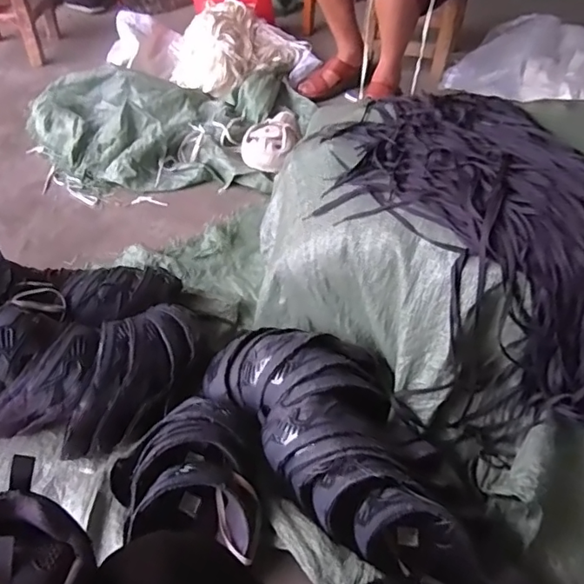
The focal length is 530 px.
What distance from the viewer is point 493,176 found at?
31.27 inches

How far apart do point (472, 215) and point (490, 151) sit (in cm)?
15.8

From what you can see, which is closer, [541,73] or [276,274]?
[276,274]

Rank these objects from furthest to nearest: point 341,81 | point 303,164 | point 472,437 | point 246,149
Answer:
point 341,81, point 246,149, point 303,164, point 472,437

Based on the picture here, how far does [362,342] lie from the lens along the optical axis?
935 millimetres

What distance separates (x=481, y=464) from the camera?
2.814 feet

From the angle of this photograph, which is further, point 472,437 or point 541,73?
point 541,73

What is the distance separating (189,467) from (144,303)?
35.2 cm

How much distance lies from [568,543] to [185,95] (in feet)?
4.934

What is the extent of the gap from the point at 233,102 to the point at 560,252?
123.4cm

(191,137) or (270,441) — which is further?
(191,137)

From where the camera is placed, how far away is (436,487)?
766 mm

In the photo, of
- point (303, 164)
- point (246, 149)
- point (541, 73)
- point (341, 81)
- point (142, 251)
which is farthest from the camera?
point (341, 81)

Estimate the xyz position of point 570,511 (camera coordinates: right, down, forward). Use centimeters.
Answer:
(40.2, 32.1, 82.7)

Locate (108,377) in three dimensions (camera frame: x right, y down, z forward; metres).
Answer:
(-0.287, 0.133, 0.793)

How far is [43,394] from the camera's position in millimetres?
776

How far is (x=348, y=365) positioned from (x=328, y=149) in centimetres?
38.9

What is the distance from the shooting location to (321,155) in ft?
3.123

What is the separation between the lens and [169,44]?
73.04 inches

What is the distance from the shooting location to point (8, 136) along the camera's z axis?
5.271 ft

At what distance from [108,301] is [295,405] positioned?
1.245ft

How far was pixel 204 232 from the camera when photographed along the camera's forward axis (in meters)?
1.219

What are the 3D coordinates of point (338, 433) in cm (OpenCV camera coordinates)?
(6.0, 19.4, 74.0)
